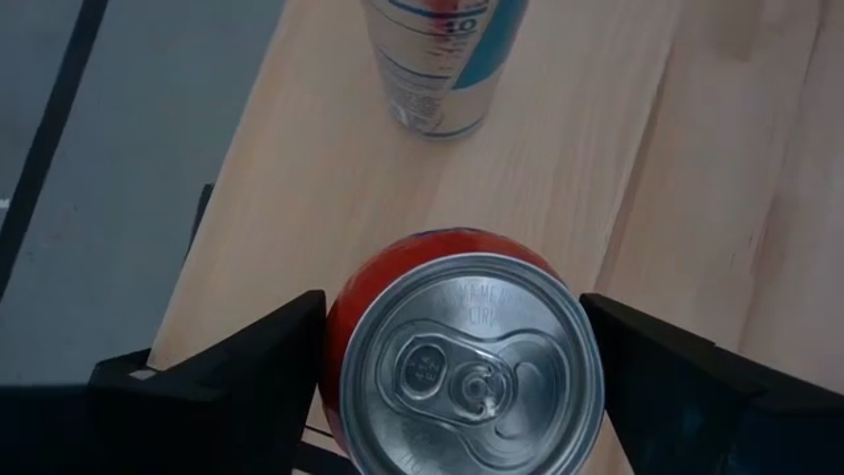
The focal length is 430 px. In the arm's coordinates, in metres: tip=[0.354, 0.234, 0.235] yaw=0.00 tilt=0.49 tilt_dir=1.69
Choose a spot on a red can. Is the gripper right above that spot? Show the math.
Red can: pixel (455, 305)
Spot straight below the gripper: (464, 316)
Error right in the image ≈ -0.002 m
Error up in the image ≈ 0.003 m
Image right, in the arm's axes = (cos(yaw), sin(yaw)) = (cos(0.00), sin(0.00)) = (1.000, 0.000)
Image up, in the arm's axes = (-sin(yaw), cos(yaw)) = (0.000, 1.000)
Move = error right × image right + error up × image up = -0.002 × (1.000, 0.000) + 0.003 × (0.000, 1.000) = (-0.002, 0.003) m
Target = tip + move = (0.354, 0.234) + (-0.002, 0.003) = (0.352, 0.237) m
Length of the move = √((-0.002)² + 0.003²) = 0.004 m
Lined up (within 0.02 m)? 0.004 < 0.02, so yes
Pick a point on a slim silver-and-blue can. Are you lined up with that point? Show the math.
Slim silver-and-blue can: pixel (443, 40)
Spot straight below the gripper: (464, 316)
Error right in the image ≈ -0.005 m
Error up in the image ≈ 0.074 m
Image right, in the arm's axes = (cos(yaw), sin(yaw)) = (cos(0.00), sin(0.00)) = (1.000, 0.000)
Image up, in the arm's axes = (-sin(yaw), cos(yaw)) = (0.000, 1.000)
Move = error right × image right + error up × image up = -0.005 × (1.000, 0.000) + 0.074 × (0.000, 1.000) = (-0.005, 0.074) m
Target = tip + move = (0.354, 0.234) + (-0.005, 0.074) = (0.349, 0.308) m
Length of the move = √((-0.005)² + 0.074²) = 0.074 m
Lined up (within 0.02 m)? 0.074 ≥ 0.02, so no
